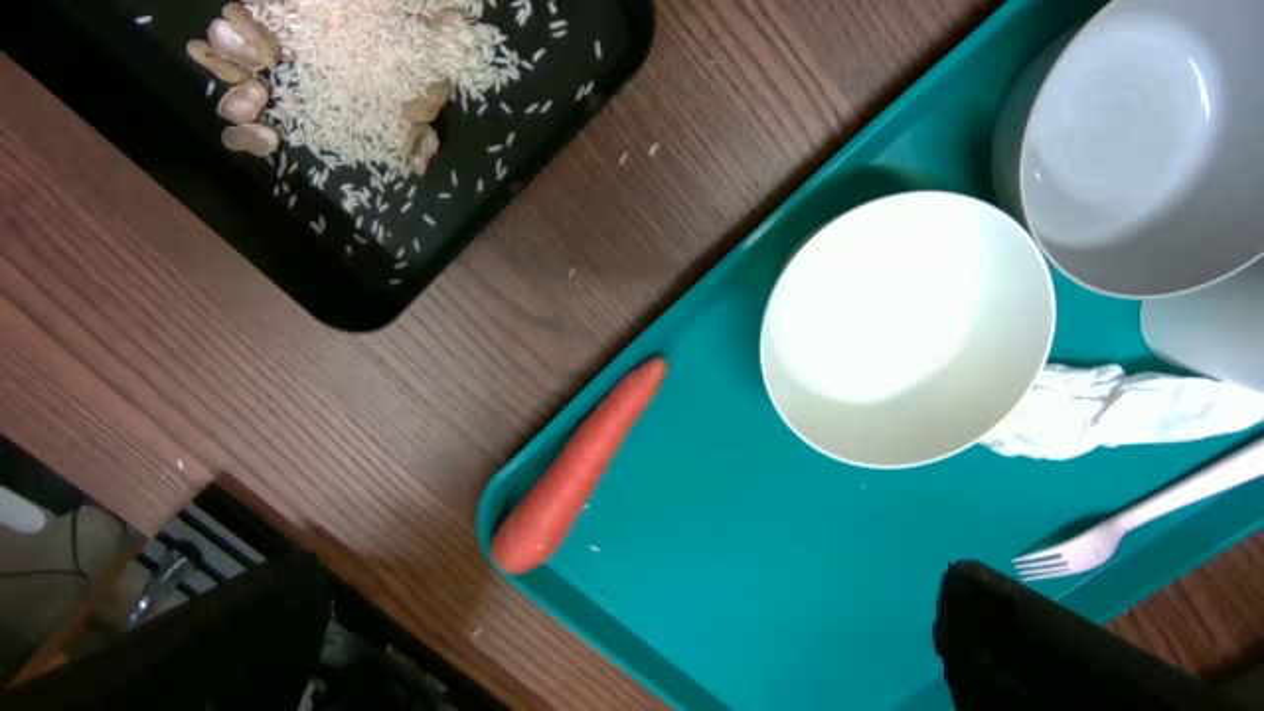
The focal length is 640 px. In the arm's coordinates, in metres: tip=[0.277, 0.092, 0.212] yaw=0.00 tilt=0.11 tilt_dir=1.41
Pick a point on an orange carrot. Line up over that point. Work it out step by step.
Orange carrot: pixel (534, 532)
Where the gripper would land: (626, 269)
Offset right in the image ≈ -0.046 m
Offset up in the image ≈ -0.125 m
Image right, in the arm's axes = (cos(yaw), sin(yaw)) = (cos(0.00), sin(0.00)) = (1.000, 0.000)
Image up, in the arm's axes = (-sin(yaw), cos(yaw)) = (0.000, 1.000)
Move = offset right × image right + offset up × image up = -0.046 × (1.000, 0.000) + (-0.125) × (0.000, 1.000) = (-0.046, -0.125) m
Target = tip + move = (0.277, 0.092) + (-0.046, -0.125) = (0.231, -0.033) m
Distance to move = √((-0.046)² + (-0.125)²) = 0.133 m
Already lined up (within 0.02 m)? 0.133 ≥ 0.02, so no
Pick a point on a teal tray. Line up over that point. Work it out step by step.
Teal tray: pixel (753, 591)
Where the gripper would land: (626, 269)
Offset right in the image ≈ 0.072 m
Offset up in the image ≈ -0.185 m
Image right, in the arm's axes = (cos(yaw), sin(yaw)) = (cos(0.00), sin(0.00)) = (1.000, 0.000)
Image up, in the arm's axes = (-sin(yaw), cos(yaw)) = (0.000, 1.000)
Move = offset right × image right + offset up × image up = 0.072 × (1.000, 0.000) + (-0.185) × (0.000, 1.000) = (0.072, -0.185) m
Target = tip + move = (0.277, 0.092) + (0.072, -0.185) = (0.349, -0.093) m
Distance to move = √(0.072² + (-0.185)²) = 0.199 m
Already lined up (within 0.02 m)? 0.199 ≥ 0.02, so no
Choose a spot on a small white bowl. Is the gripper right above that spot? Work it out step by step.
Small white bowl: pixel (905, 336)
Where the gripper would land: (626, 269)
Offset right in the image ≈ 0.131 m
Offset up in the image ≈ -0.029 m
Image right, in the arm's axes = (cos(yaw), sin(yaw)) = (cos(0.00), sin(0.00)) = (1.000, 0.000)
Image up, in the arm's axes = (-sin(yaw), cos(yaw)) = (0.000, 1.000)
Move = offset right × image right + offset up × image up = 0.131 × (1.000, 0.000) + (-0.029) × (0.000, 1.000) = (0.131, -0.029) m
Target = tip + move = (0.277, 0.092) + (0.131, -0.029) = (0.408, 0.063) m
Distance to move = √(0.131² + (-0.029)²) = 0.134 m
Lined up (within 0.02 m)? 0.134 ≥ 0.02, so no
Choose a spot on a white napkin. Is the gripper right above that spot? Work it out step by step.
White napkin: pixel (1091, 407)
Where the gripper would land: (626, 269)
Offset right in the image ≈ 0.225 m
Offset up in the image ≈ -0.063 m
Image right, in the arm's axes = (cos(yaw), sin(yaw)) = (cos(0.00), sin(0.00)) = (1.000, 0.000)
Image up, in the arm's axes = (-sin(yaw), cos(yaw)) = (0.000, 1.000)
Move = offset right × image right + offset up × image up = 0.225 × (1.000, 0.000) + (-0.063) × (0.000, 1.000) = (0.225, -0.063) m
Target = tip + move = (0.277, 0.092) + (0.225, -0.063) = (0.502, 0.029) m
Distance to move = √(0.225² + (-0.063)²) = 0.234 m
Lined up (within 0.02 m)? 0.234 ≥ 0.02, so no
